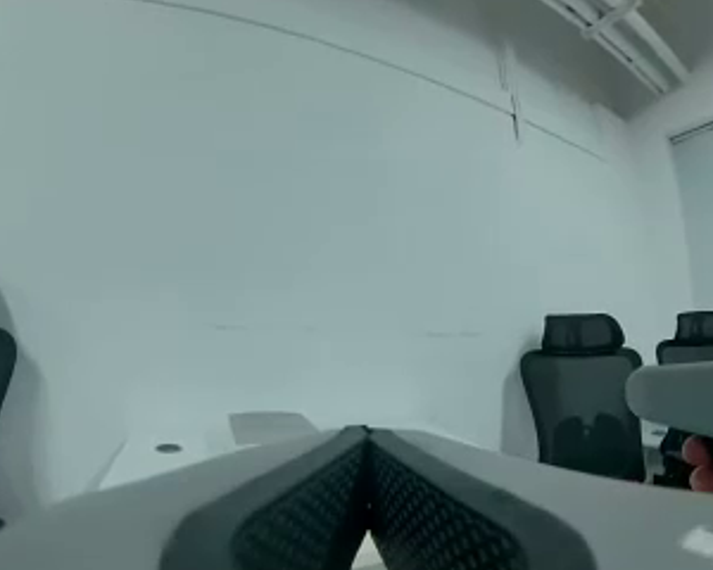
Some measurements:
What's the depth to pixel 431,260?
Answer: 1.31 metres.
Tell me the distance from the viewpoint to pixel 89,34.
Answer: 0.87 metres.
Please determine how far apart pixel 585,248 and pixel 640,93 are.
Answer: 1.68 metres.
What depth does the camera see pixel 573,319 at?
Answer: 1.36 metres.
How far into the scene is pixel 640,93, counting from the camera?
Answer: 2.13 metres.
Is pixel 585,248 in excess of 3 metres from the lens? Reply YES or NO.
Answer: NO.
